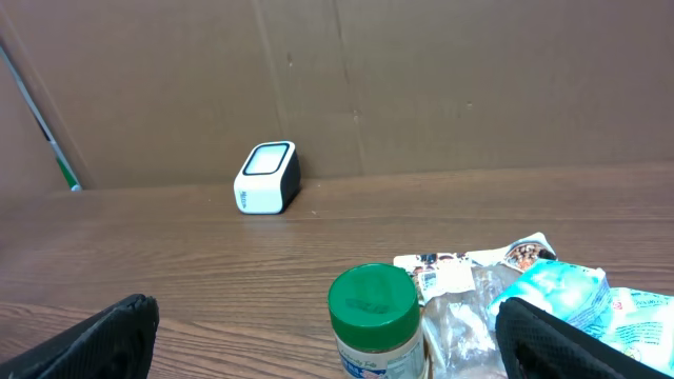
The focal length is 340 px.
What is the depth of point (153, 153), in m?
0.809
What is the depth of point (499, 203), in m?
0.483
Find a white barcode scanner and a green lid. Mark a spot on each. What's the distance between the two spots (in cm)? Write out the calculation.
White barcode scanner: at (268, 178), depth ≈ 56.7 cm
Green lid: at (373, 305), depth ≈ 23.4 cm
Offset in the image plane ≈ 16.7 cm
Depth offset = 56.7 - 23.4 = 33.3 cm
Distance = sqrt(offset in the image plane^2 + depth offset^2) = sqrt(16.7^2 + 33.3^2) = 37.3 cm
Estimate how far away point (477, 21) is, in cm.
49.8
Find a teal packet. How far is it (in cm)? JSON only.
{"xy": [562, 287], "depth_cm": 23.7}
